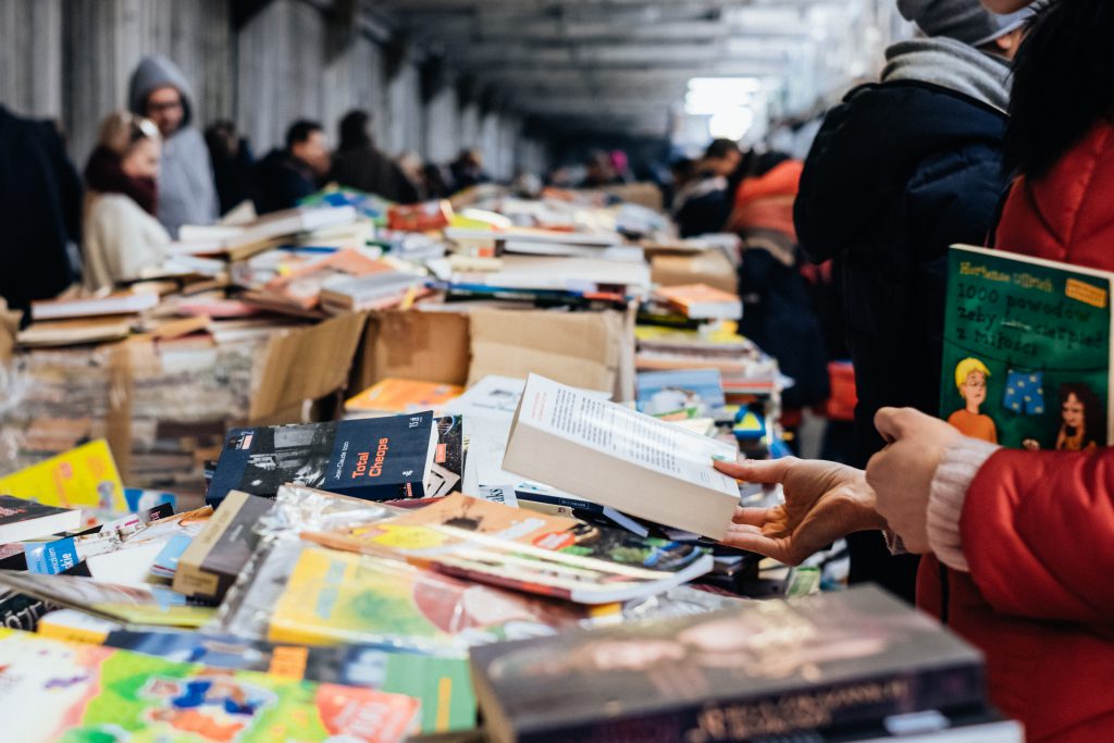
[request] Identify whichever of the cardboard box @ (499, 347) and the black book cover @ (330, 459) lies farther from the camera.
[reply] cardboard box
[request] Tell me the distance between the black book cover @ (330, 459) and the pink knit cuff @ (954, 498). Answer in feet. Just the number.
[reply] 1.8
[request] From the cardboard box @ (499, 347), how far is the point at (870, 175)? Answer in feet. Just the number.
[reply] 1.7
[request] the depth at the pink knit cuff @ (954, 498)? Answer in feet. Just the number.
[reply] 3.3
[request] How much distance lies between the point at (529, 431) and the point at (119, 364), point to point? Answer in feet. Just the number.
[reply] 3.5
